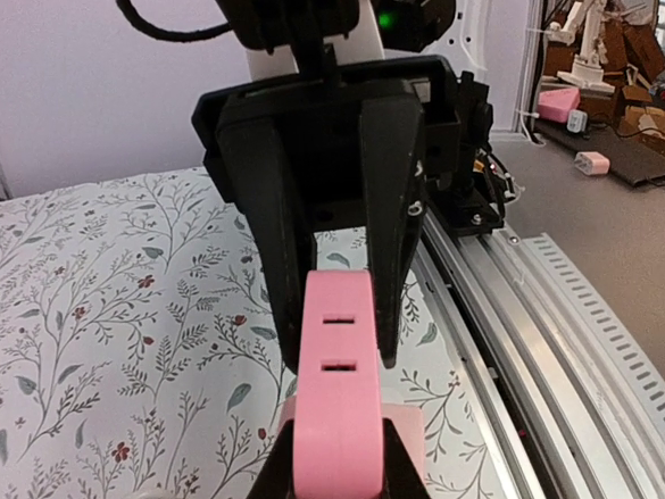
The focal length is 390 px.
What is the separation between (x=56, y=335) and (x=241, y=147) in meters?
0.305

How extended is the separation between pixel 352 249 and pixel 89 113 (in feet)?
1.686

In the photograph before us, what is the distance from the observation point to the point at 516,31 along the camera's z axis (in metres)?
0.549

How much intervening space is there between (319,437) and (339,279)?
0.042m

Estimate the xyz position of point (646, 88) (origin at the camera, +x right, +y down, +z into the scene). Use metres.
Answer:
(3.600, -1.820, 3.163)

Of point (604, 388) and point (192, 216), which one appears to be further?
point (192, 216)

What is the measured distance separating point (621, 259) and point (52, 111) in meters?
0.864

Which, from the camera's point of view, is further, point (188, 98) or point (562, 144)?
point (562, 144)

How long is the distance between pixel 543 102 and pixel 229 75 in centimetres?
59.3

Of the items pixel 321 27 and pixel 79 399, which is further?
pixel 79 399

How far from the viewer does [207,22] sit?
49.5 cm

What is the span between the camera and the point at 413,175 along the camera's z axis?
0.112m

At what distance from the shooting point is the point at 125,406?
241 mm

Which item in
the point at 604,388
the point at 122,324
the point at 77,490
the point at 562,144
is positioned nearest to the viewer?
the point at 77,490

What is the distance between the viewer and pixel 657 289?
1.012 feet

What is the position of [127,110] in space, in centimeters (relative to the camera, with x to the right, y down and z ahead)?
(-34.0, -22.7, 55.4)

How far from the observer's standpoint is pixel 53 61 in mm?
477

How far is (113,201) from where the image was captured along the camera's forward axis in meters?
0.489

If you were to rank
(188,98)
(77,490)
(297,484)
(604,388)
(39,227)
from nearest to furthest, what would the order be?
(297,484) < (77,490) < (604,388) < (39,227) < (188,98)

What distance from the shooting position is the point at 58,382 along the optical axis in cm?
25.1

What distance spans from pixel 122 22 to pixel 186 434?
57.9 centimetres

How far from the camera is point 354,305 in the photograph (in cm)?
9.0

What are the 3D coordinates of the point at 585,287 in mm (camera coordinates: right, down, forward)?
(246, 38, 321)
